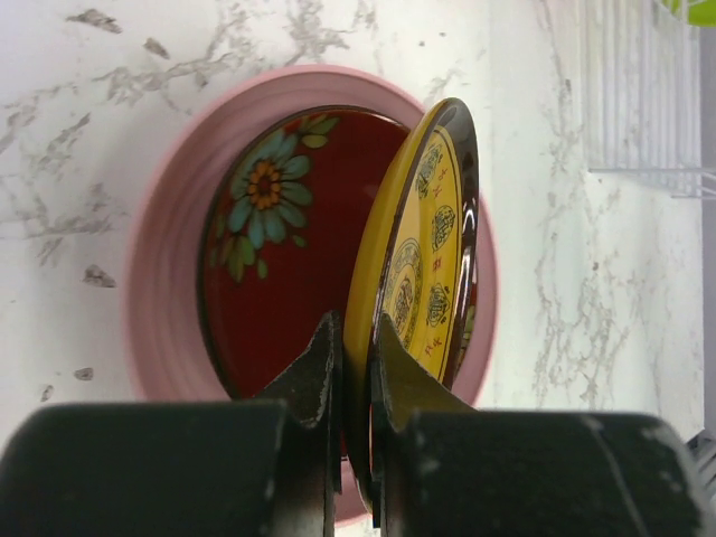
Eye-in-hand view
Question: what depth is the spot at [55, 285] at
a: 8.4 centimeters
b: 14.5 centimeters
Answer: b

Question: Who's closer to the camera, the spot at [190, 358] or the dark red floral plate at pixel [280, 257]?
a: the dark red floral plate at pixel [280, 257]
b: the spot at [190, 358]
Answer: b

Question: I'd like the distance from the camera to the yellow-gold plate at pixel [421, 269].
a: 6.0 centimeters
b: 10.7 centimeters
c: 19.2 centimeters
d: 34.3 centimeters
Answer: c

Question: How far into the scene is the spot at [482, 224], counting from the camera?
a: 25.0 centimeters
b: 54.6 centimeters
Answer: a

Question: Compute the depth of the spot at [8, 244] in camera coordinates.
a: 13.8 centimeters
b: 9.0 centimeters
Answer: a

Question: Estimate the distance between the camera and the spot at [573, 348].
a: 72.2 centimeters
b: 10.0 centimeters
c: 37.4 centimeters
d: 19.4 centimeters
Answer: c

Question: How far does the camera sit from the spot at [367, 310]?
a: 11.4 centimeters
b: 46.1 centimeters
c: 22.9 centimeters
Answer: a

